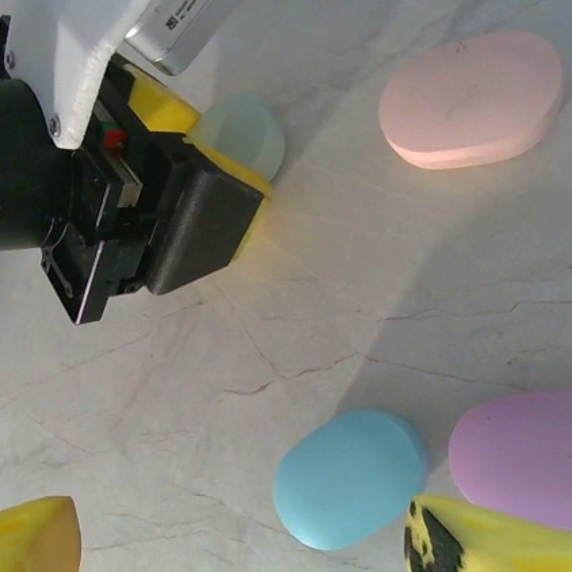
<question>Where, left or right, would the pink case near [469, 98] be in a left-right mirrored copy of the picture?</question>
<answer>Left.</answer>
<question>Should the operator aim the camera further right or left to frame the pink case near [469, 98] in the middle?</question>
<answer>Right.</answer>
